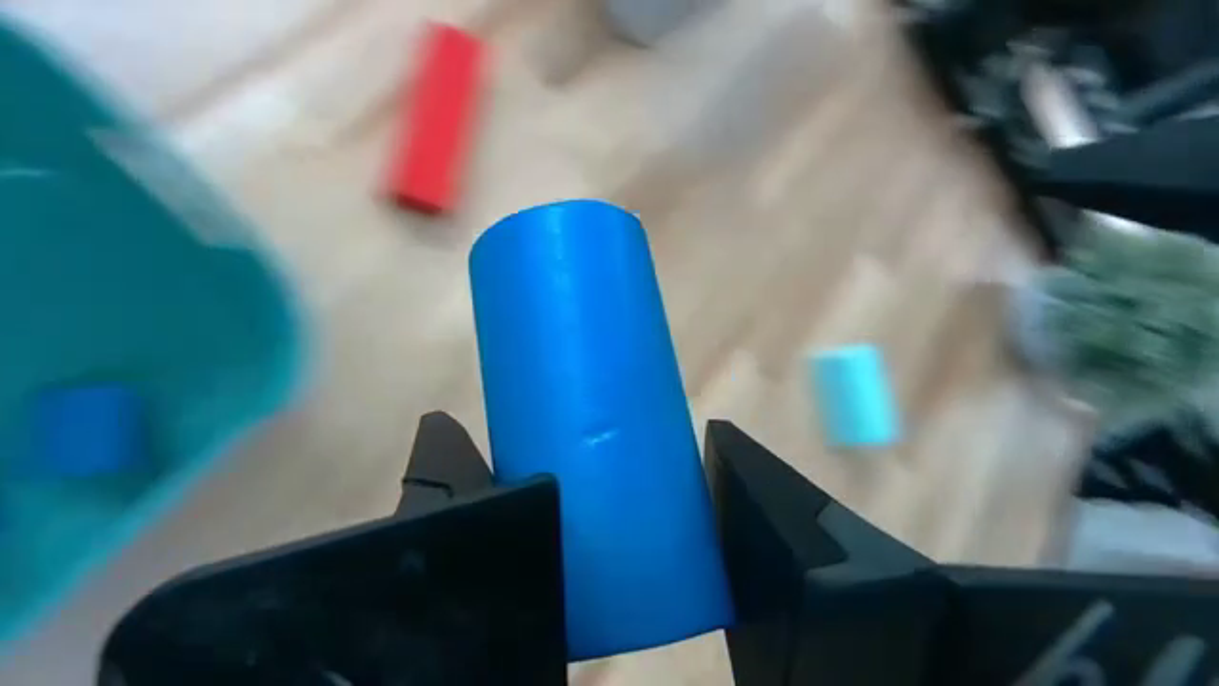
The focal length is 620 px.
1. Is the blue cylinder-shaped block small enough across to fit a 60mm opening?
Yes.
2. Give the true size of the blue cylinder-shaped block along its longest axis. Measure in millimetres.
Estimated 62mm.
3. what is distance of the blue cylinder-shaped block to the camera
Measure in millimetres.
Its depth is about 81mm.
